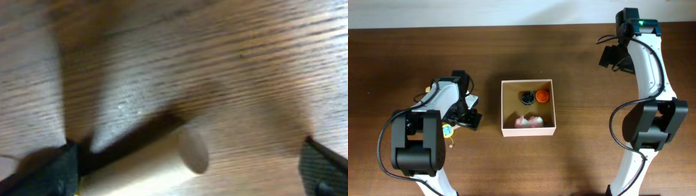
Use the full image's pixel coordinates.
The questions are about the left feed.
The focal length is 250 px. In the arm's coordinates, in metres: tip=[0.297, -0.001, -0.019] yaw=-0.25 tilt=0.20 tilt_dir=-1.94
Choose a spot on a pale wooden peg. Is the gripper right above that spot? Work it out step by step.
Pale wooden peg: pixel (147, 165)
Spot straight below the gripper: (189, 154)
Gap right in the image ≈ -0.013 m
Gap up in the image ≈ 0.015 m, after correcting for the viewing angle (in raw pixels, the point is below the landing spot)
Image right, in the arm's axes = (cos(yaw), sin(yaw)) = (cos(-0.25), sin(-0.25)) = (0.969, -0.247)
Image up, in the arm's axes = (-sin(yaw), cos(yaw)) = (0.247, 0.969)
Move = gap right · image right + gap up · image up = -0.013 · (0.969, -0.247) + 0.015 · (0.247, 0.969) = (-0.009, 0.018) m
New position = tip + move = (0.297, -0.001) + (-0.009, 0.018) = (0.288, 0.017) m
Distance to move = √((-0.009)² + 0.018²) = 0.02012 m
Lined up (within 0.02 m)? 0.02012 ≥ 0.02, so no
